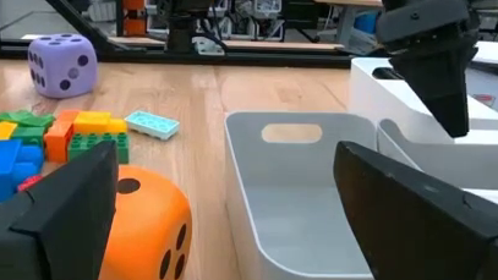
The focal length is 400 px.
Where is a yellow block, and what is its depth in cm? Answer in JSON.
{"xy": [89, 124], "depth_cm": 43.9}
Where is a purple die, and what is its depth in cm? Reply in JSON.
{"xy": [60, 55], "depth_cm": 55.2}
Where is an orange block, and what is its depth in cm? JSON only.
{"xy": [58, 137], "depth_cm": 41.0}
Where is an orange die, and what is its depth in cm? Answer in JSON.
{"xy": [147, 248], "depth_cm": 21.8}
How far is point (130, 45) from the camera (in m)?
0.80
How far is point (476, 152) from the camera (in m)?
0.38
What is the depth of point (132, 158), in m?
0.44
